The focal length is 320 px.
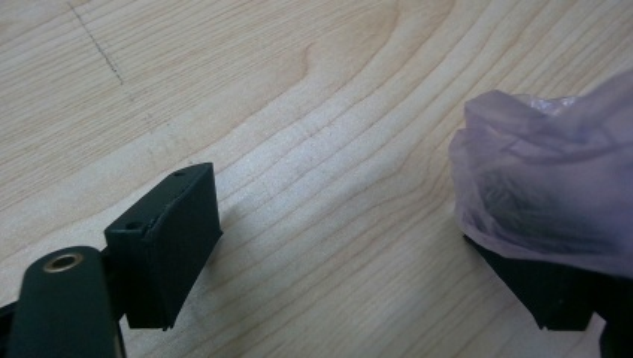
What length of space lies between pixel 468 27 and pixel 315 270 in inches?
4.91

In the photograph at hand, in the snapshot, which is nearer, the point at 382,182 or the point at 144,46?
the point at 382,182

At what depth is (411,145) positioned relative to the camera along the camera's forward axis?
0.116 meters

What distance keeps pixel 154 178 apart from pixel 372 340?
8.7 centimetres

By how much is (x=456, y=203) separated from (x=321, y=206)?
42 mm

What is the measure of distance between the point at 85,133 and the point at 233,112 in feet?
0.180

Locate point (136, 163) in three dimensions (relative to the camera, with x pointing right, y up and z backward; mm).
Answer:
(-63, 5, -113)

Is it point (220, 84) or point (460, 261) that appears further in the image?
point (220, 84)

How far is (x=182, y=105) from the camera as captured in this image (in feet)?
0.408

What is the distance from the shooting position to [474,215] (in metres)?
0.090

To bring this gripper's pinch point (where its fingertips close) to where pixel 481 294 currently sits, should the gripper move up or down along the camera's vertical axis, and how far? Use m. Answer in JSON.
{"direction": "down", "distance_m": 0.027}

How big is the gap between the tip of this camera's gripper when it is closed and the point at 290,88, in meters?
0.049

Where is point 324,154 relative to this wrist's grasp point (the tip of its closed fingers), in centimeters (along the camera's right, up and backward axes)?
(-0.7, 1.5, -0.2)

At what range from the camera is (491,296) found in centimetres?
9.3

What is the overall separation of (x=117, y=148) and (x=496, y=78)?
0.486ft

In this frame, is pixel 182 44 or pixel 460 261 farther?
pixel 182 44

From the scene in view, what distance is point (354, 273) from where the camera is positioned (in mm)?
96

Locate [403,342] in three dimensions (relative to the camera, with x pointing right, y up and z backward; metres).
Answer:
(0.024, -0.045, -0.088)

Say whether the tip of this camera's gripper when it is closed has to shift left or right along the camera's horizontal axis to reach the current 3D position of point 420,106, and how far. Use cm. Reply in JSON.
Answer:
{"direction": "right", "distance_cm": 3.0}

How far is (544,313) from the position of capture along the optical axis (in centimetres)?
6.8

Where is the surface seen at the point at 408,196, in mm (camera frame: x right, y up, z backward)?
(31, -6, -107)

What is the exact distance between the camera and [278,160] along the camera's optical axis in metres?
0.113

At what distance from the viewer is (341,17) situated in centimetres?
14.5

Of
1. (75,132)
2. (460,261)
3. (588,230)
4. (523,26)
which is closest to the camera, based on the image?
(588,230)

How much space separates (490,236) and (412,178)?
0.111 ft

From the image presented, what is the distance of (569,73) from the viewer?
13.0 centimetres

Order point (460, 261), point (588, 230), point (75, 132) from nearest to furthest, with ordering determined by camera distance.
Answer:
point (588, 230) → point (460, 261) → point (75, 132)
